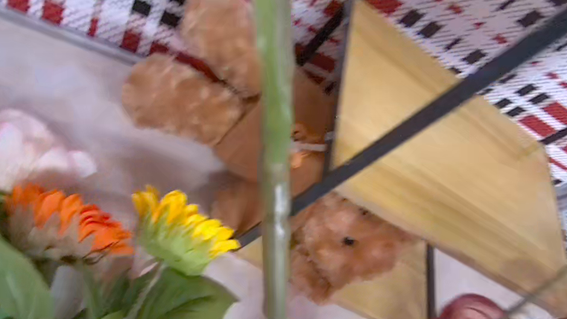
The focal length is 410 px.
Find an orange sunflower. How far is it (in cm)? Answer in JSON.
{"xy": [59, 228], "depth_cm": 27.3}
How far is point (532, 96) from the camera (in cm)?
55.9
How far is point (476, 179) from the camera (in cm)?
37.0
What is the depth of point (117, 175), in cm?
38.2
